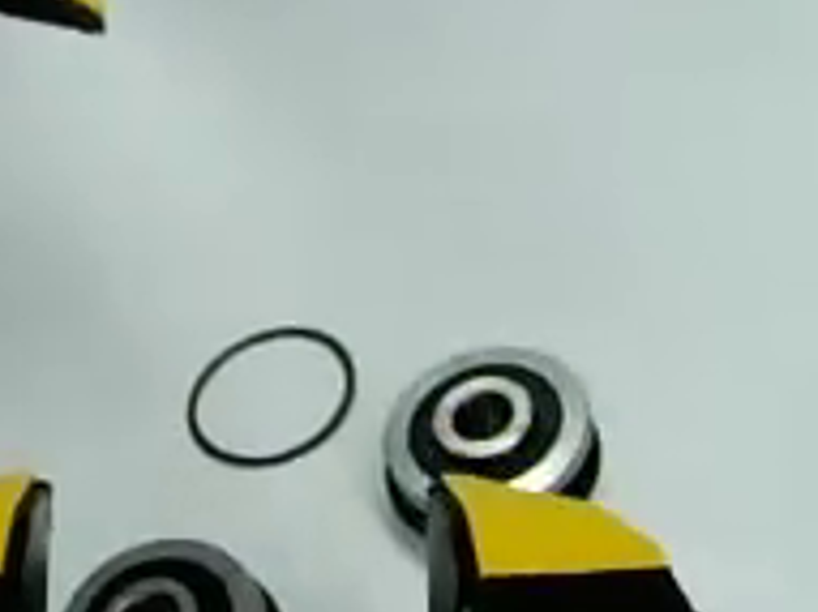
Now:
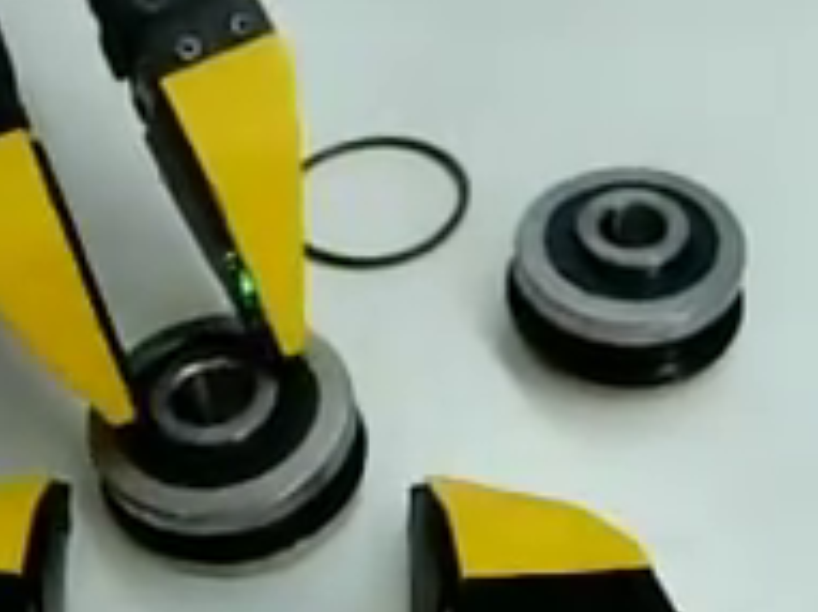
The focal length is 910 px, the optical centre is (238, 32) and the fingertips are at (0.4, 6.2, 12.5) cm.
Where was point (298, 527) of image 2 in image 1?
out of view
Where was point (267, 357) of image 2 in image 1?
[188, 578]
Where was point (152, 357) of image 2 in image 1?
[96, 588]
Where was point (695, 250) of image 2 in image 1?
[540, 427]
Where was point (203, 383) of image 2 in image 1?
[137, 610]
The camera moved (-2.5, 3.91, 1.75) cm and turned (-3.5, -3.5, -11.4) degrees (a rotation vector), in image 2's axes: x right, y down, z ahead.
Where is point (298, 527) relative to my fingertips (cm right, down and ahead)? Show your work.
Same point in image 1: out of view, so can't triangulate
Estimated depth: about 11.8 cm
Right of the camera: about 0.9 cm
Down from the camera: about 7.2 cm
Offset = (right, down, depth) - fingertips = (0.9, 7.2, 11.8) - (0.4, 6.2, 12.5) = (0.5, 1.0, -0.7) cm
Between the fingers? maybe
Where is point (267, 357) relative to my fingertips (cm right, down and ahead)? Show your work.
Same point in image 1: (188, 578)
Lens distortion: too large to triangulate
Estimated depth: about 13.4 cm
Right of the camera: about 0.4 cm
Down from the camera: about 5.0 cm
Offset = (right, down, depth) - fingertips = (0.4, 5.0, 13.4) - (0.4, 6.2, 12.5) = (0.0, -1.2, 0.9) cm
Between the fingers? maybe
